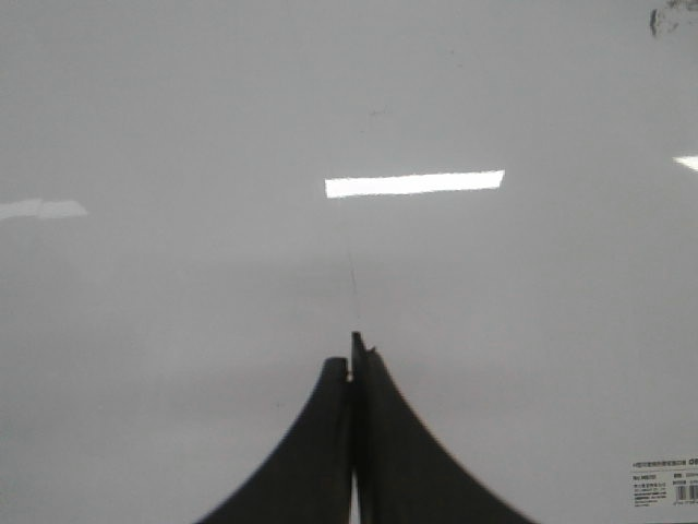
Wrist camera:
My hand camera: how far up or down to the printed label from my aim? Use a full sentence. Aligning the fingers with the printed label, as seen in the wrist camera, takes a vertical move of 14.6 centimetres down.
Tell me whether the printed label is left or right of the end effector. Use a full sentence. With the gripper as reference, the printed label sits to the right.
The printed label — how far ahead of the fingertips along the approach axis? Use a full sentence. In the gripper's forward direction, the gap from the tips to the printed label measures 13.0 centimetres.
